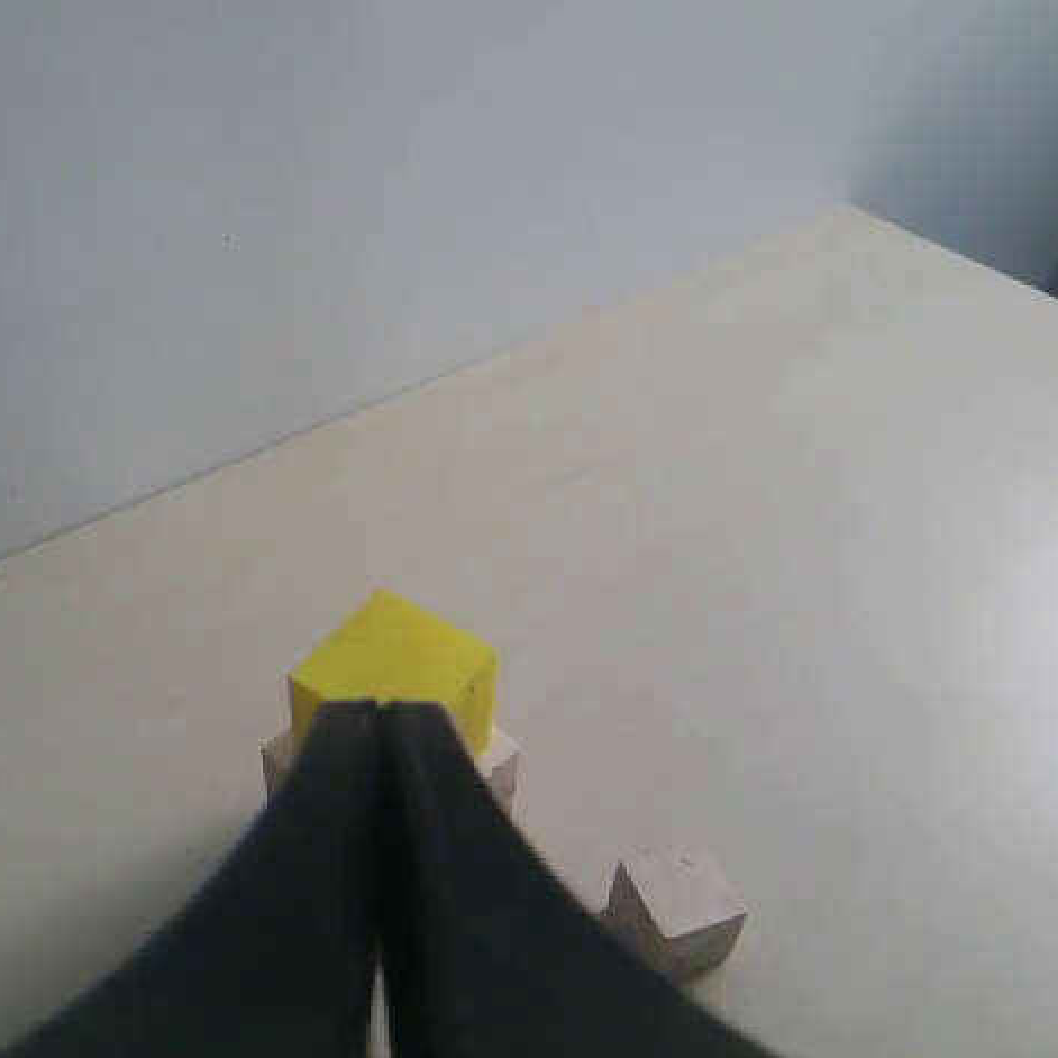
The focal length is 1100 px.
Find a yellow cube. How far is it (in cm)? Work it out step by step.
Pixel: (391, 652)
Opposite edges: (300, 666), (495, 676)
Size in pixels = √((495 - 300)² + (676 - 666)²) = 195 px
True size ≈ 7.7 cm
Distance from the camera = focal length × true size / size in pixels = 1100 × 7.7 / 195 = 43.4 cm
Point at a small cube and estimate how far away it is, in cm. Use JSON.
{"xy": [677, 910], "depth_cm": 46.6}
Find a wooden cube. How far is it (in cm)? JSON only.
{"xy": [502, 758], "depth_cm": 47.7}
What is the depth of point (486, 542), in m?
0.690
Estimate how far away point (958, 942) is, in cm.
49.6
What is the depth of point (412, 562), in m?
0.676
